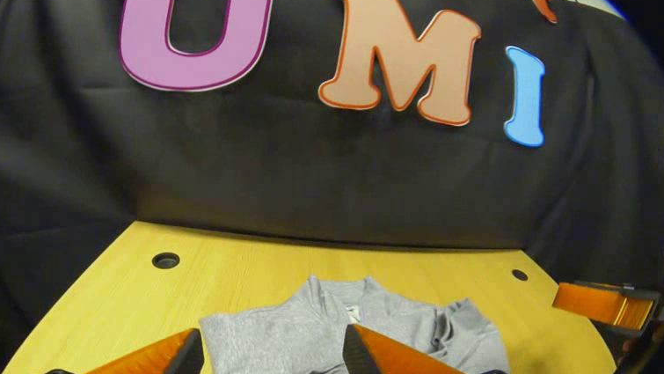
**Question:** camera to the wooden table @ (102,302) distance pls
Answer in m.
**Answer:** 0.291 m

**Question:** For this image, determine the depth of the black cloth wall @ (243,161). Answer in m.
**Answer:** 0.507 m

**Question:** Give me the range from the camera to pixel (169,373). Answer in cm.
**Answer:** 7.3 cm

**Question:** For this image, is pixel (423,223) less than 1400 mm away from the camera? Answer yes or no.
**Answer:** yes

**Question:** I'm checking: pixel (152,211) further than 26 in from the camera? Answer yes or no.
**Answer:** no

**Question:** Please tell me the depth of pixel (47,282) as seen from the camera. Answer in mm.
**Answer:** 373 mm

